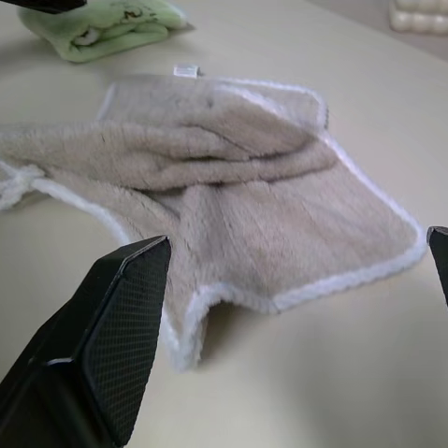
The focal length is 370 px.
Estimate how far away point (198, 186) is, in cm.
25.0
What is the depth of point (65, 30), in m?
0.374
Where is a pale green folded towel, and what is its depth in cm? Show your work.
Location: (110, 24)
Edge pixels: (39, 36), (186, 20)
Apparent size = sqrt((186 - 39)^2 + (36 - 20)^2) = 148 px
Real size ≈ 16.6 cm
Distance from the camera = focal length * real size / apparent size = 370 * 16.6 / 148 = 41.5 cm
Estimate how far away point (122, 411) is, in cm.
6.7
